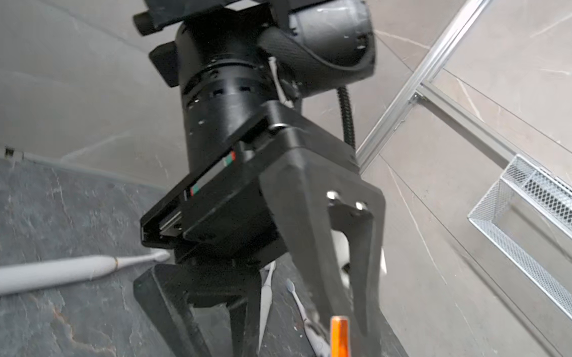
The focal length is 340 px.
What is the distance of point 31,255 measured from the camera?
1.380ft

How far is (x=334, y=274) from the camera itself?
11.6cm

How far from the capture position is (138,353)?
0.396 m

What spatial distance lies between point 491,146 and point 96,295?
67.7cm

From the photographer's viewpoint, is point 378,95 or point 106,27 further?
point 378,95

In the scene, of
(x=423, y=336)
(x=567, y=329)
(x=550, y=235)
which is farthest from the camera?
(x=423, y=336)

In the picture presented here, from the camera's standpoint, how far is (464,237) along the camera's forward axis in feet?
2.125

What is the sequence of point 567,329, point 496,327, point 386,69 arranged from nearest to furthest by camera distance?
point 567,329 < point 496,327 < point 386,69

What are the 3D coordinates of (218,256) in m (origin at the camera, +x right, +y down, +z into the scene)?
(-0.033, 0.038, 0.187)

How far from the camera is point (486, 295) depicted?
0.590 metres

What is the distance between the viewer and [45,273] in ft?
1.289

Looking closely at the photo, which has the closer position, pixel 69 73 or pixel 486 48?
pixel 69 73

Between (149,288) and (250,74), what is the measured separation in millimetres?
104

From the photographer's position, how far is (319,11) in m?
0.194

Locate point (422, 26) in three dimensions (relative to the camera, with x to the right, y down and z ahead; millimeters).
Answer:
(309, -319, 719)

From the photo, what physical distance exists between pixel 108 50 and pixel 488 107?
2.282ft

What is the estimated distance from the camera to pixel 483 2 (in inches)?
27.82

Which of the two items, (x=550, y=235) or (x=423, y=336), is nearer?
(x=550, y=235)

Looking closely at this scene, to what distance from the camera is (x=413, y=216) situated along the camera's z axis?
2.451ft

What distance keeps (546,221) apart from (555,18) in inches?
14.94

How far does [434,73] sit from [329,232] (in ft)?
2.571

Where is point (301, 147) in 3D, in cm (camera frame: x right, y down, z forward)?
(0.6, -1.0, 12.0)

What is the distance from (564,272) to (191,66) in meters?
0.642
